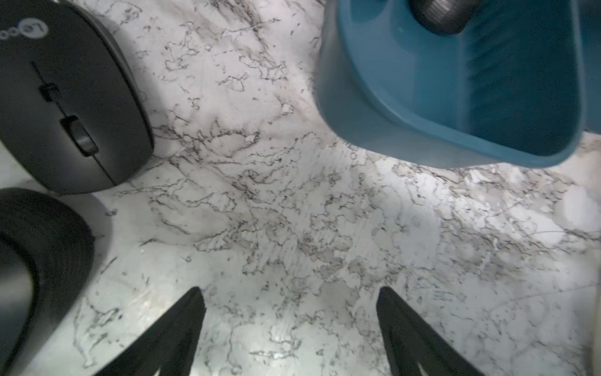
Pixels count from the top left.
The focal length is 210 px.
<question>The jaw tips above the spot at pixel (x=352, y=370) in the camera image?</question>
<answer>Yes</answer>
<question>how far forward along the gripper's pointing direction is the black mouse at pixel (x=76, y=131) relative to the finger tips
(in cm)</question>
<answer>3.8 centimetres</answer>
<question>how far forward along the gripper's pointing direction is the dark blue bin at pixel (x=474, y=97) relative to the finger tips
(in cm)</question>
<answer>13.7 centimetres</answer>
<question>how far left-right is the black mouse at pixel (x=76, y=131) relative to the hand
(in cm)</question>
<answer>Left 10.6 centimetres</answer>
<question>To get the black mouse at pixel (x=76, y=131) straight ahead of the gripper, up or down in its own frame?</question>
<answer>Up</answer>
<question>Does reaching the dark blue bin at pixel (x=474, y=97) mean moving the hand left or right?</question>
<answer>Right</answer>
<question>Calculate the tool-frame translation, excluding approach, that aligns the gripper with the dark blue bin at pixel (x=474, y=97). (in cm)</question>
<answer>Right 15.8 centimetres; up 6.9 centimetres</answer>
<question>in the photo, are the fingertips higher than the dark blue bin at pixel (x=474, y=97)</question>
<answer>No</answer>
